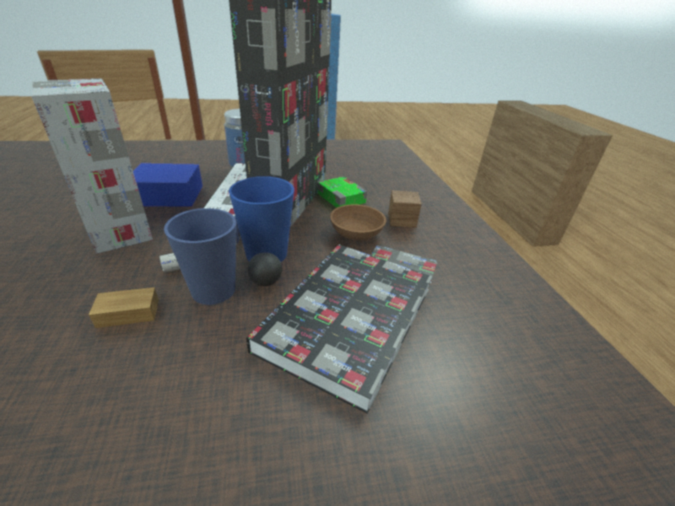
Quick one: depth of the cube at <404, 208>?
Answer:
537 mm
What's the depth of the block at <124, 307> in this frame?
Answer:
357 mm
Does the box at <93, 159> lie farther from the camera than the book at <342, 325>? Answer yes or no.
Answer:
yes
does the point at <218, 254> sit further than 200 mm away from the lens
Answer yes or no.
Answer:
yes
How much distance separates the camera from the point at <224, 151>?
Answer:
787 mm
how far away is the point at <357, 332> from the camera in this shot
Answer:
342 mm
How far into the scene is the point at <510, 326>, counting from the camera?
Answer:
390 mm
